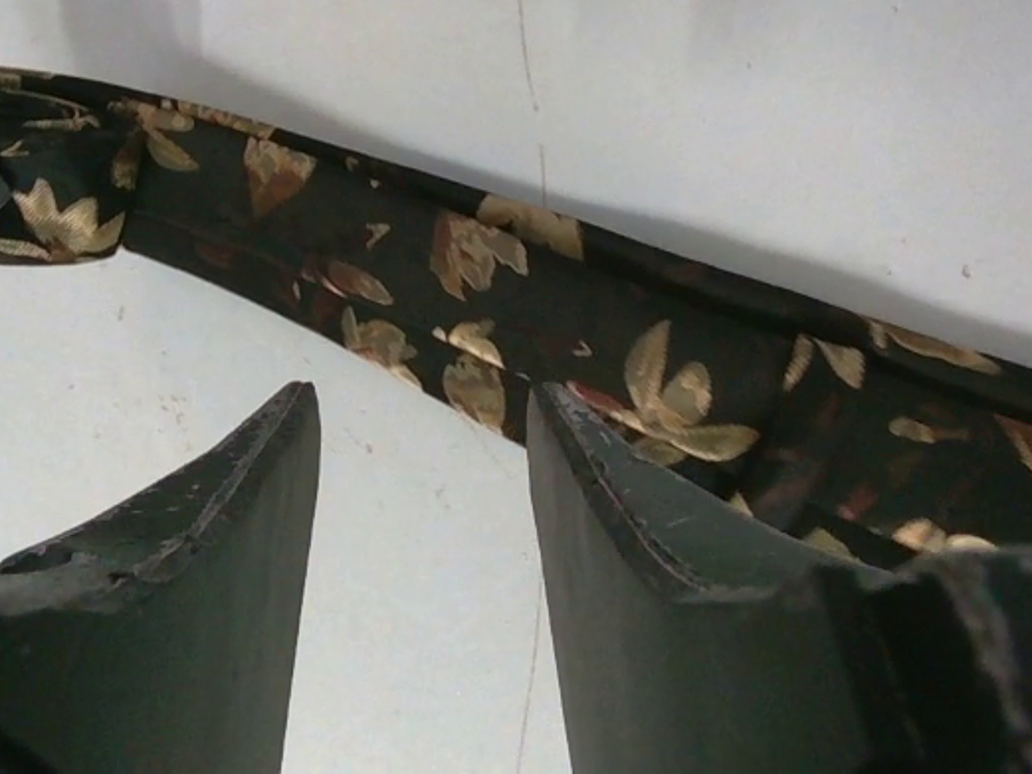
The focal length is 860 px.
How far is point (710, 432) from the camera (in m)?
0.188
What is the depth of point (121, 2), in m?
0.260
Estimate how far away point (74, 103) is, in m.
0.235
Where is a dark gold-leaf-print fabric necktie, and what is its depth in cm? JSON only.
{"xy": [890, 442], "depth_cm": 17.4}
